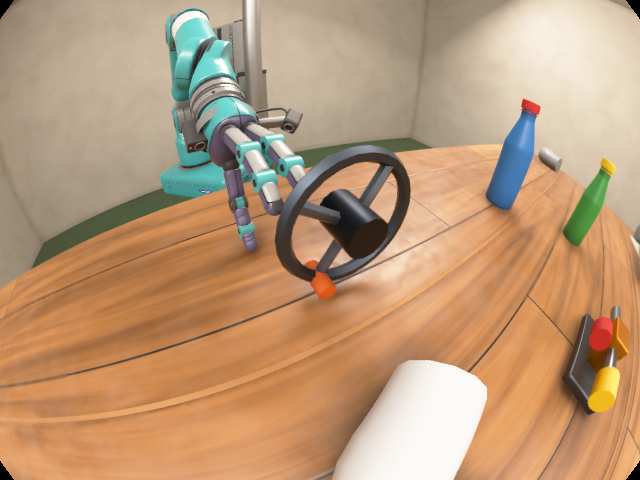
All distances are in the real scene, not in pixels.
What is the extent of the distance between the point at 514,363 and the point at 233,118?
0.334 m

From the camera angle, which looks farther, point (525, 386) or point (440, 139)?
point (440, 139)

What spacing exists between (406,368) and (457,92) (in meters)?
3.212

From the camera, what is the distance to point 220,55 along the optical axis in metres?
0.191

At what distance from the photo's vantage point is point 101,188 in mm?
1539

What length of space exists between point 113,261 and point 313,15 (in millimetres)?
2567

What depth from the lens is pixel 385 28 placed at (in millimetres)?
1868

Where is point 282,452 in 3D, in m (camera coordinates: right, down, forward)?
(-0.025, 0.141, 0.109)

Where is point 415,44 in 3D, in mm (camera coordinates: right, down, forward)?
(1253, -2565, 2137)

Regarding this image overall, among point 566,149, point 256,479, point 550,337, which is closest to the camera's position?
point 256,479

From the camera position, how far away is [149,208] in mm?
1665

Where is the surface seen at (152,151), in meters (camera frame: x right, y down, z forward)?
(-1.549, -0.819, 1.674)

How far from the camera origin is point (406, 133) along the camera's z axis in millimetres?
3060

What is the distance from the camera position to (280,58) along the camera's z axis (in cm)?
172.5

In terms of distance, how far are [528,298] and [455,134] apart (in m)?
3.037

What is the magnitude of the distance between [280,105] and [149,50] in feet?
4.602

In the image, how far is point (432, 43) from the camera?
203.8 centimetres

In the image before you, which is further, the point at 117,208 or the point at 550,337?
the point at 117,208

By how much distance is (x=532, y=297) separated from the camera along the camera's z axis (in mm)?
194

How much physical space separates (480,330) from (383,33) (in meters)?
3.089

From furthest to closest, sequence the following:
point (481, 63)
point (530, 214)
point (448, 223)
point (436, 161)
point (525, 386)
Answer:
point (481, 63) → point (436, 161) → point (530, 214) → point (448, 223) → point (525, 386)

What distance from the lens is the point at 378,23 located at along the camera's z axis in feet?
5.902

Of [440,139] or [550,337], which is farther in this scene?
[440,139]
